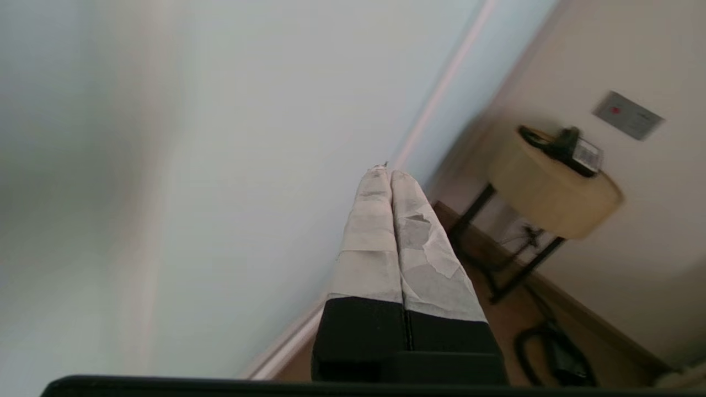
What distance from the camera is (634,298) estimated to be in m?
1.60

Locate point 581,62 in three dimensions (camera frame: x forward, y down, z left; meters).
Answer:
(1.345, -0.519, -0.861)

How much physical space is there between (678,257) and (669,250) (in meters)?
0.04

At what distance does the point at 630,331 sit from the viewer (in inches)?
65.28

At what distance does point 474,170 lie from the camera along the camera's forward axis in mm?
1696

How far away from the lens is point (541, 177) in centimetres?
113.6

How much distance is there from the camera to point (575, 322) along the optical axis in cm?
170.3

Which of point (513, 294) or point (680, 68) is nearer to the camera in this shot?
point (680, 68)

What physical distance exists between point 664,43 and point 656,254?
0.86m

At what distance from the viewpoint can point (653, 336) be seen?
1.61 m

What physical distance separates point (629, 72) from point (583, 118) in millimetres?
211

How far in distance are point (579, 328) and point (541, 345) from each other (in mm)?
337

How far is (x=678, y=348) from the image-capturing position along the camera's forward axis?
1.59m

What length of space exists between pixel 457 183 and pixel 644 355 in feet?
3.91

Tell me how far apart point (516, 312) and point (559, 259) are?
1.151ft

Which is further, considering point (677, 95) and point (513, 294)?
point (513, 294)

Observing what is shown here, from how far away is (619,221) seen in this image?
4.918ft

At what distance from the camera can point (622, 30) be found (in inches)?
48.00

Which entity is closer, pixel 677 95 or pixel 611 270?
pixel 677 95

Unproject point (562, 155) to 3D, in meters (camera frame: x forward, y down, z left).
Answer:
(1.224, -0.148, -0.716)

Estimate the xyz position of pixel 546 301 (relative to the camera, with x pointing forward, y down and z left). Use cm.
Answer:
(174.0, 50.9, -94.1)
